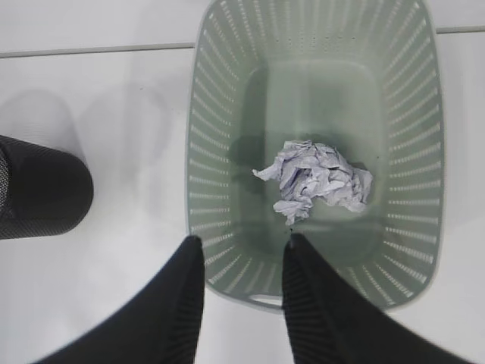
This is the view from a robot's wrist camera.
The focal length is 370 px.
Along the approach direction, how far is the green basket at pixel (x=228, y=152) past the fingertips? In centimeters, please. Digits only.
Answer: 19.7
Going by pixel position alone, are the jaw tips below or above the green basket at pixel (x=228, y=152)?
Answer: Below
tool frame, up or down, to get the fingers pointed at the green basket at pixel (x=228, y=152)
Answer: down
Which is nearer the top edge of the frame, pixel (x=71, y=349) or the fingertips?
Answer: The fingertips
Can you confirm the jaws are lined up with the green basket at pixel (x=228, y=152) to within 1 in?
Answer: Nope
